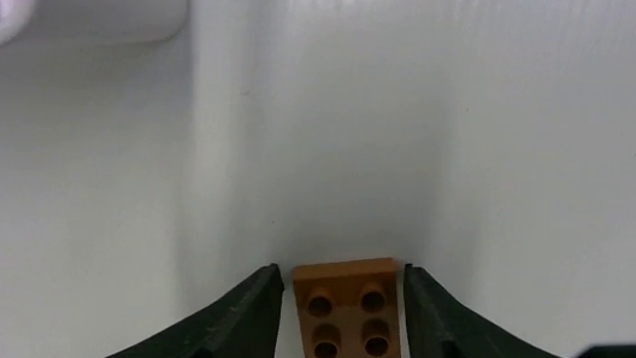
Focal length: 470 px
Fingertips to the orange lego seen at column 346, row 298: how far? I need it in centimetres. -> The fingertips are 0.9 cm from the orange lego seen at column 346, row 298.
